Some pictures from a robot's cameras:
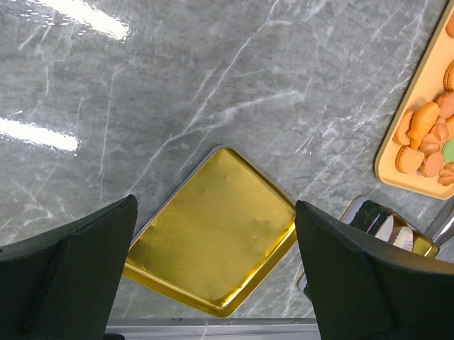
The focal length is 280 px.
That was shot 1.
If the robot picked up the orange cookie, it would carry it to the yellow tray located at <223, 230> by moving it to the left in the frame.
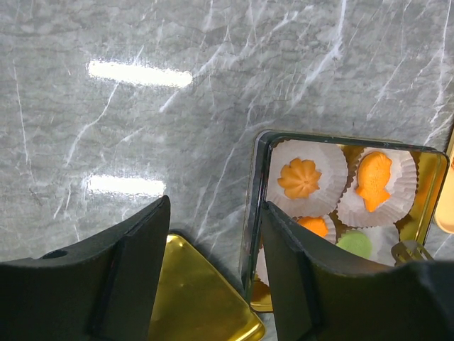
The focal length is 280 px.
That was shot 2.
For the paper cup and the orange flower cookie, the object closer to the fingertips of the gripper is the orange flower cookie.
